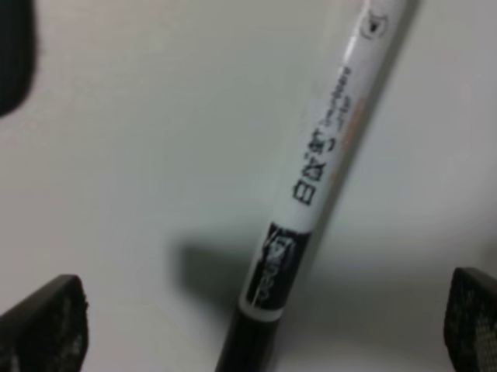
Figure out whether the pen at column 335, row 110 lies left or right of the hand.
right
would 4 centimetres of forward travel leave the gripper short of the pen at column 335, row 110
no
